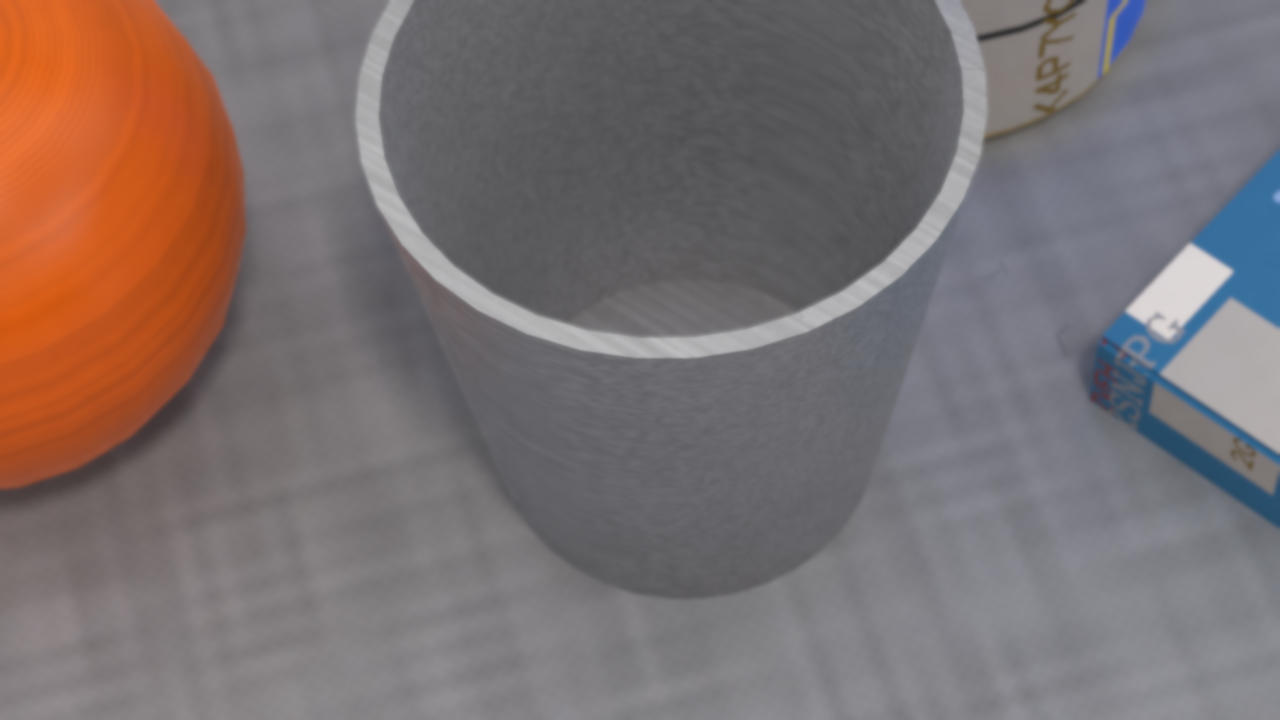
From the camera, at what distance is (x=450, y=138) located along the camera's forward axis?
0.429 m

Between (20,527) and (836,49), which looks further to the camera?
(20,527)

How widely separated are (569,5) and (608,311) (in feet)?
0.197

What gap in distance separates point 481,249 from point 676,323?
4.2 cm

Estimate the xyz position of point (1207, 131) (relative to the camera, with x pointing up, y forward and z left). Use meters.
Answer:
(0.036, 0.496, -0.090)

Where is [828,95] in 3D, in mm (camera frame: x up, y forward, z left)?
(37, 440, -26)

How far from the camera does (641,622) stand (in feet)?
1.483

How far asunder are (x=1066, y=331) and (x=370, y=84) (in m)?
0.128

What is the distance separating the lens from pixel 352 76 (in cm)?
50.9

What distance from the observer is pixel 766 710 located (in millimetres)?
443

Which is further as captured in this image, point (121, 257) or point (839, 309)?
point (121, 257)

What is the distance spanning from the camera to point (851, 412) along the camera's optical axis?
1.357ft

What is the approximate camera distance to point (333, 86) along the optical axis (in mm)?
508

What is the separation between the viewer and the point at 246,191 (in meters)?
0.497

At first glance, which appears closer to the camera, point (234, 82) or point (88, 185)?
point (88, 185)

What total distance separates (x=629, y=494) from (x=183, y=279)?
0.069 metres

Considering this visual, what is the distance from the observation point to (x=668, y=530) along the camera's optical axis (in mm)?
429

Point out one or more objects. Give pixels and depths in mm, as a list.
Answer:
- cup (676, 235): 472 mm
